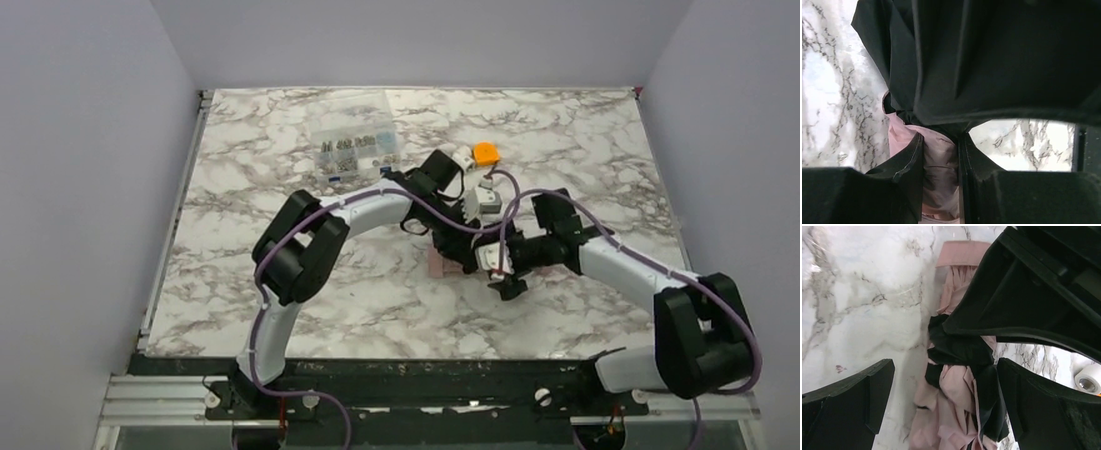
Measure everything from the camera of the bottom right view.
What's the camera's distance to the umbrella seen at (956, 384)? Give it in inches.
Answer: 5.4 in
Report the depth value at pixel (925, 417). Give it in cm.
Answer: 16.2 cm
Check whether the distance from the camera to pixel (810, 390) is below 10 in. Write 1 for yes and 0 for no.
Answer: 1
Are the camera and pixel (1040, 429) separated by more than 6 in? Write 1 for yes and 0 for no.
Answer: 0
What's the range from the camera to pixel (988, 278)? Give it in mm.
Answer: 128 mm
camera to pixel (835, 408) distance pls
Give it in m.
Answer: 0.076 m
